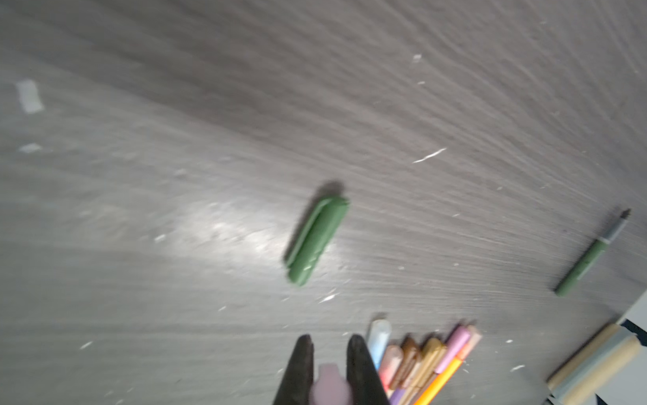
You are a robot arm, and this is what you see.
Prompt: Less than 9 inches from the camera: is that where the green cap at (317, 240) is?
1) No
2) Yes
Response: 2

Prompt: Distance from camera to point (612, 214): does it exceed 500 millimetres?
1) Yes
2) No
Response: 2

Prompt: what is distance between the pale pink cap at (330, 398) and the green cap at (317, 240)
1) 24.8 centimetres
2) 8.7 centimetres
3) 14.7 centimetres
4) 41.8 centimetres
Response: 2

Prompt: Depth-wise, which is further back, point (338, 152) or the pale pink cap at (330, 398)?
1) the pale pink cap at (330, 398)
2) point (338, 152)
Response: 2

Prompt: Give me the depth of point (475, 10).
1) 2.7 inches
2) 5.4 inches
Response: 2

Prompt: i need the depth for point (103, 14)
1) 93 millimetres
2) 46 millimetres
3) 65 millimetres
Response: 1

